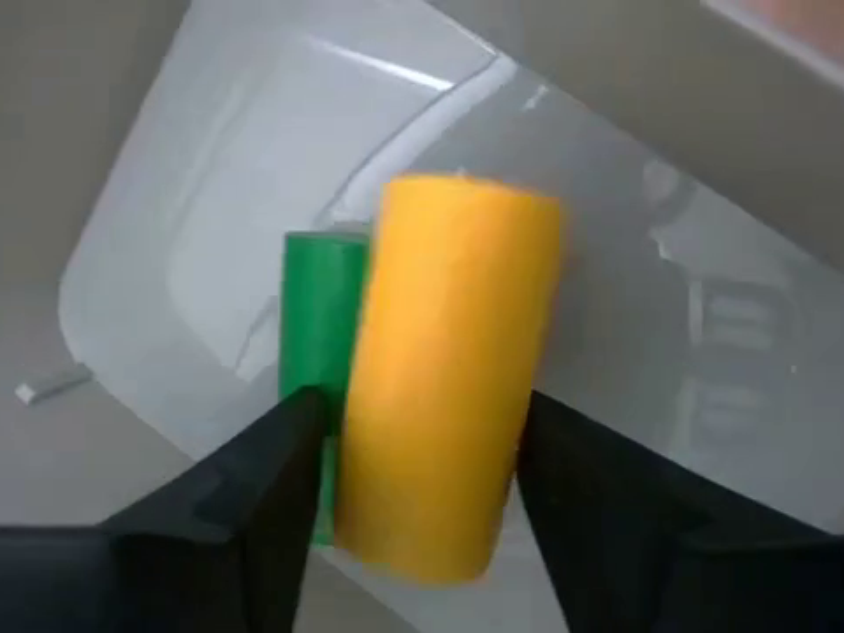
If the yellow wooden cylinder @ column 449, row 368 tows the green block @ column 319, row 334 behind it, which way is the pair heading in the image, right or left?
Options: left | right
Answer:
right
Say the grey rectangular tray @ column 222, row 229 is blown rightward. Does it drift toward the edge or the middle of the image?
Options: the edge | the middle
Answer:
the middle
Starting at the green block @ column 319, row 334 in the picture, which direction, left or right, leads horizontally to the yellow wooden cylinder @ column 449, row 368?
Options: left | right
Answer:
right
